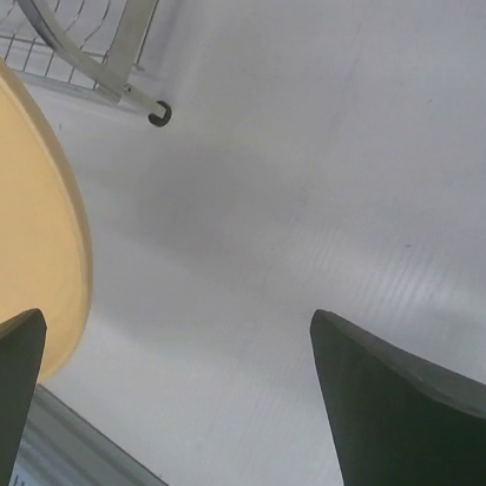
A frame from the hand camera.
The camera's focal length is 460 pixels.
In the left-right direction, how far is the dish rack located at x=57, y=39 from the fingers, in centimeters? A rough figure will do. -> left by 8 centimeters
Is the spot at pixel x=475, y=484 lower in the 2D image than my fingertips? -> yes
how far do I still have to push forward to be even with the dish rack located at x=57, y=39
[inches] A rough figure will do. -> 10 inches
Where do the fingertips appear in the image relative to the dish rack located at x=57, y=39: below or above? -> below
